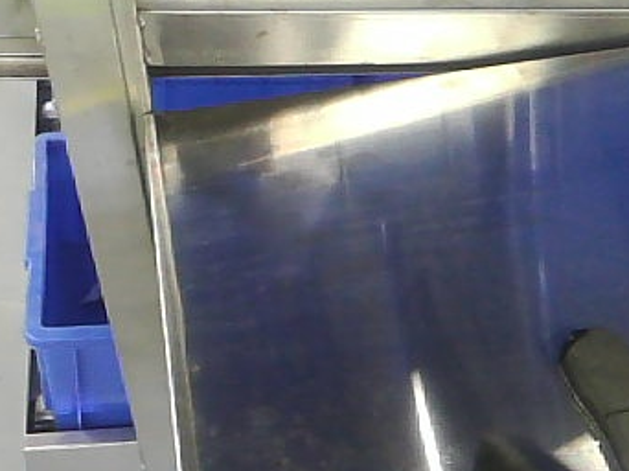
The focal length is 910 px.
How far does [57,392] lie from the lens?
0.929 metres

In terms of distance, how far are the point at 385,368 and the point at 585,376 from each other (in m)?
0.091

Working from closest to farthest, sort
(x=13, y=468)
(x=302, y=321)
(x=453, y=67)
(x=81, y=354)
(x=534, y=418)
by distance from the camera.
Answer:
(x=534, y=418), (x=302, y=321), (x=453, y=67), (x=81, y=354), (x=13, y=468)

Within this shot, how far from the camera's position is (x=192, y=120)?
0.620m

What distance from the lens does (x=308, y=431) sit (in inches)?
16.25

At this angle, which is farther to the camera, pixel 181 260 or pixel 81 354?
pixel 81 354

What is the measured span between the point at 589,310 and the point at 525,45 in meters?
0.257

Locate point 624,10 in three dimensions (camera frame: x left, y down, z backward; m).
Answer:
(-0.213, -0.156, -0.672)

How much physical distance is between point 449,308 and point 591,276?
0.078 m

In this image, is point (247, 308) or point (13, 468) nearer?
point (247, 308)

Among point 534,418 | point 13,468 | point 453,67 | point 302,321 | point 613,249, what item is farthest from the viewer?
point 13,468

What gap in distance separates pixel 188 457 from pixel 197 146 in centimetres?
25.3

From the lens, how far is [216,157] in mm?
584

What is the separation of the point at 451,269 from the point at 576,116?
17.2cm

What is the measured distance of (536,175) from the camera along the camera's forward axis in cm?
56.4

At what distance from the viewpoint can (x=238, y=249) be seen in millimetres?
513

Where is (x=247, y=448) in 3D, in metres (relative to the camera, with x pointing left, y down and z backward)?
(0.030, 0.096, -0.404)

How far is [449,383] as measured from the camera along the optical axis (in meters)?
0.438

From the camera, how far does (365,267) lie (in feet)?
1.645

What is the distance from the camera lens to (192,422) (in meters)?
0.414

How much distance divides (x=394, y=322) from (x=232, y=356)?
8.5cm

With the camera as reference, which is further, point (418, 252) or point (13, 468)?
point (13, 468)

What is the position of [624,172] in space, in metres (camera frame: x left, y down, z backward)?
(-0.181, -0.037, -0.566)
